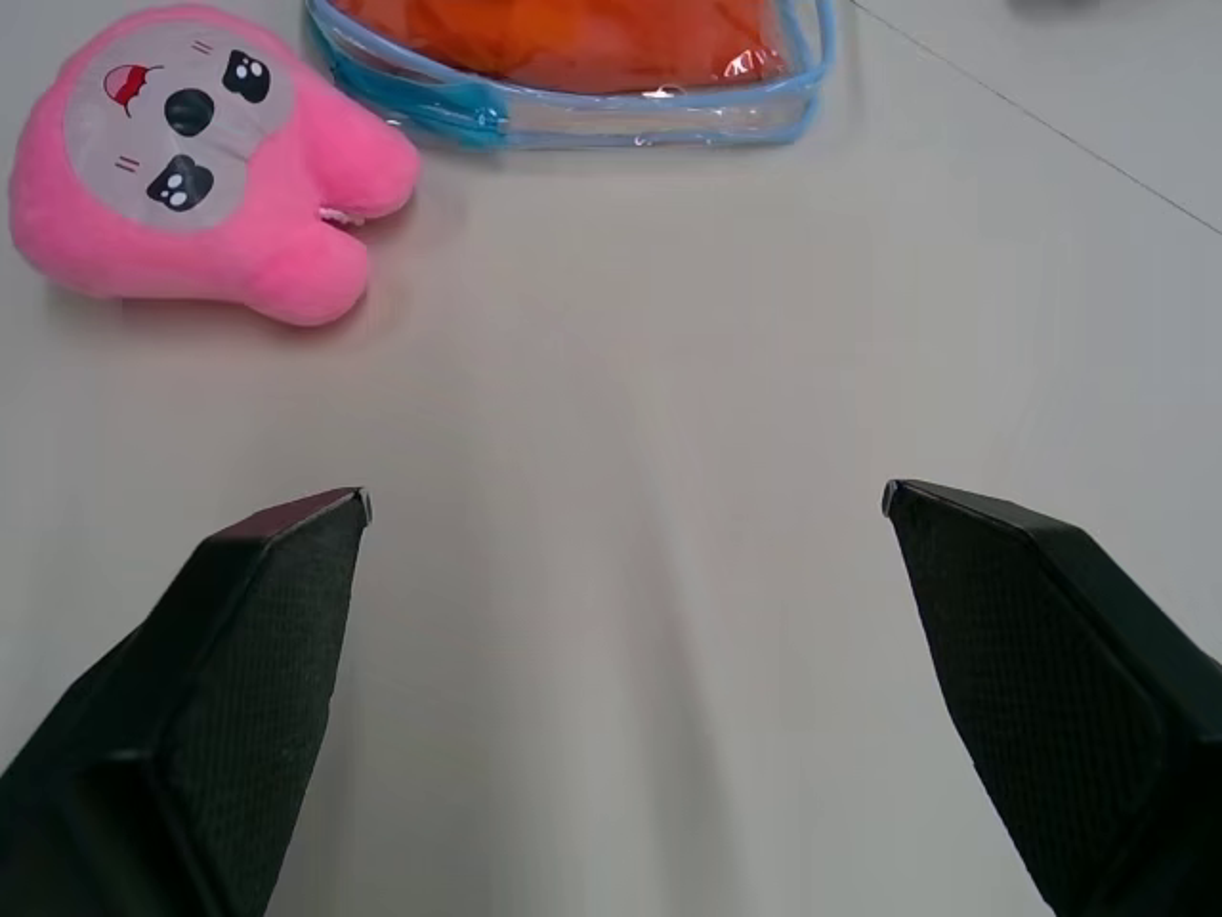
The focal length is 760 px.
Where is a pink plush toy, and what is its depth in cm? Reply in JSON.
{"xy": [191, 155], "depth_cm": 18.1}
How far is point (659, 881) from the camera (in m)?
0.165
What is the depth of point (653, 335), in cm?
23.9
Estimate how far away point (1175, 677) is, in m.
0.059
